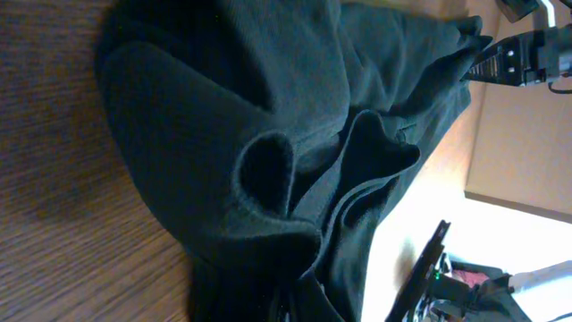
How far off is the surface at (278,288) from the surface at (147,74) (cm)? 7.1
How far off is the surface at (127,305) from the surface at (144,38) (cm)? 10.0
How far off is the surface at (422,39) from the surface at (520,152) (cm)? 80.8
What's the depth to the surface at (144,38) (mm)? 95
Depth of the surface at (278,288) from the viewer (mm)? 72
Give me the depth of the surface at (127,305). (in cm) 11.3
